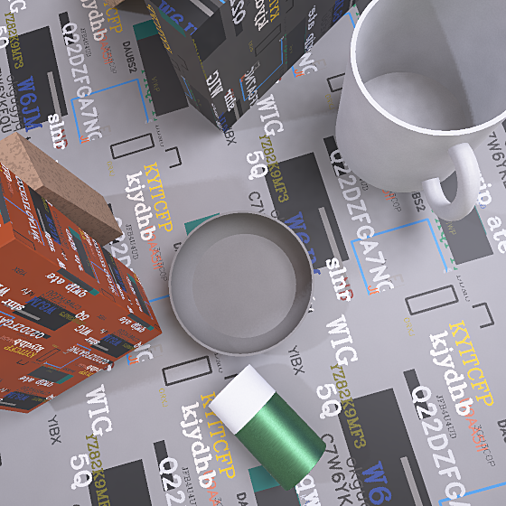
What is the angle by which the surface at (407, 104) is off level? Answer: 0 degrees.
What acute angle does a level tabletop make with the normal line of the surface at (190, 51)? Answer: 0 degrees.
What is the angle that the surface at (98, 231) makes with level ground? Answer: 90 degrees.
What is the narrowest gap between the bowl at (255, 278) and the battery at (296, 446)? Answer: 5 mm.
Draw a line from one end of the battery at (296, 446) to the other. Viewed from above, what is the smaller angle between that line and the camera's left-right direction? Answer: 45 degrees.
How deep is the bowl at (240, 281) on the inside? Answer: 17 mm.
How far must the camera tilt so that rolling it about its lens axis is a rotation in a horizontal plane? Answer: 12 degrees.
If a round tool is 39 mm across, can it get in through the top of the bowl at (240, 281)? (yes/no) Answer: Yes.
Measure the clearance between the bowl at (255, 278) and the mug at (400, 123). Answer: 59 mm.
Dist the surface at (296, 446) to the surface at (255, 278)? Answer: 99 mm.
